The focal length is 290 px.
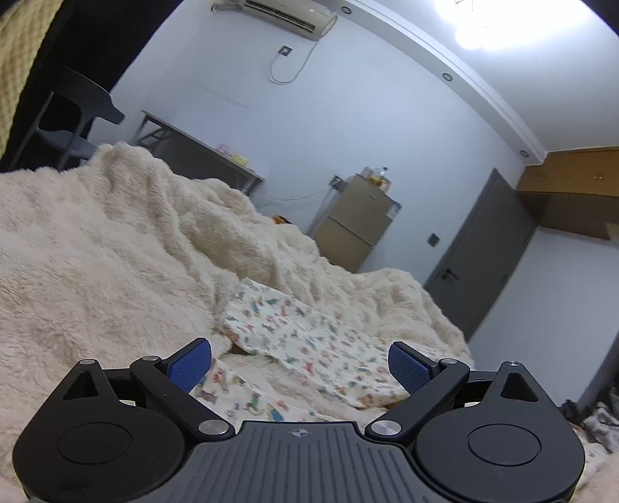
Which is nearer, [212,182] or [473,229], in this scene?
[212,182]

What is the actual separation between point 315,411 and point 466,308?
264.8cm

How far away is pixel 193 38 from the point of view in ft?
5.997

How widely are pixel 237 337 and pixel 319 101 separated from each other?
89.55 inches

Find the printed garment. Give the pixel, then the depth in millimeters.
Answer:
[310,348], 475 millimeters

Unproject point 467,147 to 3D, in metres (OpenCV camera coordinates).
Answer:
(1.559, -1.210, 2.187)

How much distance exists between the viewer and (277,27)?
6.115 feet

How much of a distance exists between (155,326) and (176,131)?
194.8 cm

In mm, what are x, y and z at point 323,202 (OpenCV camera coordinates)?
(186, -589, 2250)

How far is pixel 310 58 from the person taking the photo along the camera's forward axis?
6.438ft

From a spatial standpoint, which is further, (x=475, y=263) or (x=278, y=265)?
(x=475, y=263)

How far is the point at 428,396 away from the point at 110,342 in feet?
0.892

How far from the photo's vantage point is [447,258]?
92.86 inches

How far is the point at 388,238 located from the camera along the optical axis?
2.345 metres

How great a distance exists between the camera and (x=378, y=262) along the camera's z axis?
2.389m

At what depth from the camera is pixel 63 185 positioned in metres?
0.379

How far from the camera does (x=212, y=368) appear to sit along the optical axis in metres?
0.273

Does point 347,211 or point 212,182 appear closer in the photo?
point 212,182

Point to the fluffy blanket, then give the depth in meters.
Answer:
(97, 271), 0.293 meters
